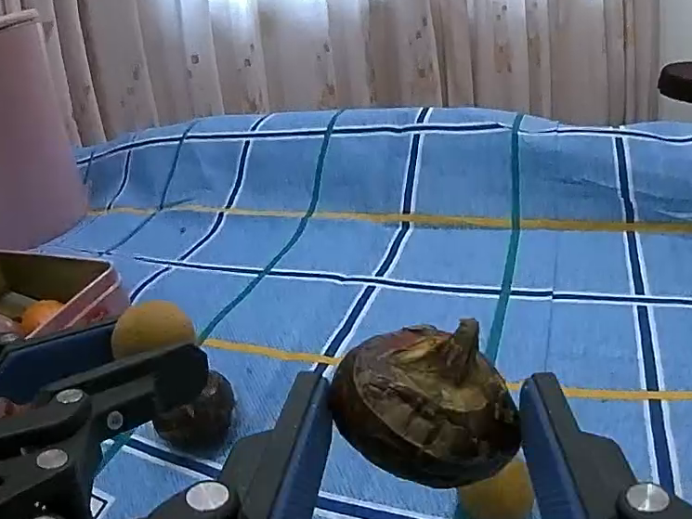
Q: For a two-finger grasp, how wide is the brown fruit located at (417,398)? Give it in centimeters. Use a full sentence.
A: A grasp on the brown fruit located at (417,398) requires a jaw opening of about 3.4 centimeters.
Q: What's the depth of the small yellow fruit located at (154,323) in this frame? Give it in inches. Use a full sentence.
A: The small yellow fruit located at (154,323) sits 6.1 inches from the camera.
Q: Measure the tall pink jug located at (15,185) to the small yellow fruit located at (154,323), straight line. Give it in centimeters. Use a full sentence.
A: The direct distance between the tall pink jug located at (15,185) and the small yellow fruit located at (154,323) works out to 40.2 centimeters.
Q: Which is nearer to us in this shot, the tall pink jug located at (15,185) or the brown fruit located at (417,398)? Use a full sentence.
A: Of the tall pink jug located at (15,185) and the brown fruit located at (417,398), the one in front from the camera's view is the brown fruit.
